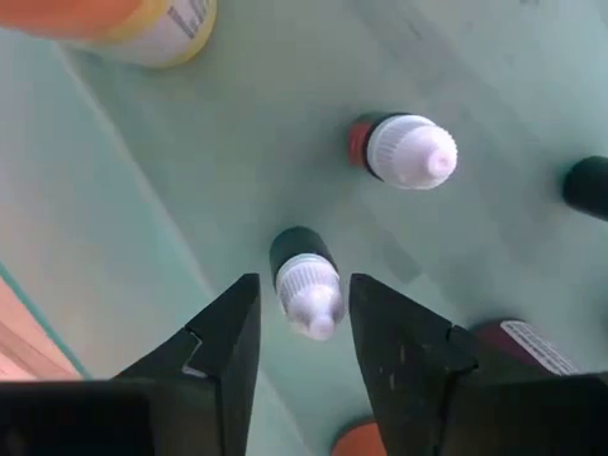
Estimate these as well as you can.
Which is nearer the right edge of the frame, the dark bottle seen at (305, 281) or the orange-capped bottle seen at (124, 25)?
the dark bottle

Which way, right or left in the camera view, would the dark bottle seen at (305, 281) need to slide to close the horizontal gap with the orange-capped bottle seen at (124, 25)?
left

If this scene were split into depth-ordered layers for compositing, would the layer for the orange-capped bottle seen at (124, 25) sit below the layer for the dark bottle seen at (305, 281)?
no

